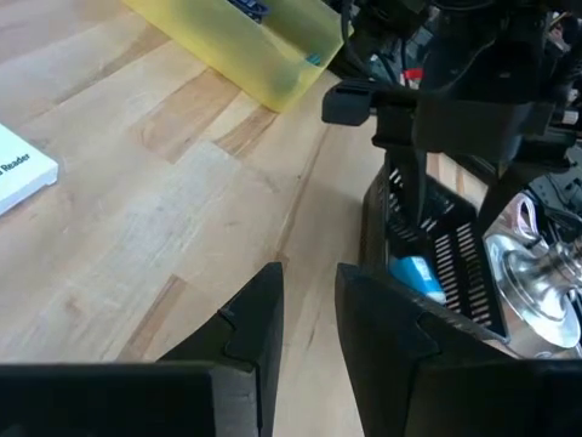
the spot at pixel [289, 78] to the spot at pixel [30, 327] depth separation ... 19.1 centimetres.
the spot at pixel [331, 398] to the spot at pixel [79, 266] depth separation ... 3.4 centimetres.
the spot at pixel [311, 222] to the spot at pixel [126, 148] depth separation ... 5.7 centimetres.
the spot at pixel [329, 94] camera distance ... 25.8 centimetres.
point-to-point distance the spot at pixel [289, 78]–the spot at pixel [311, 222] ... 14.3 centimetres.
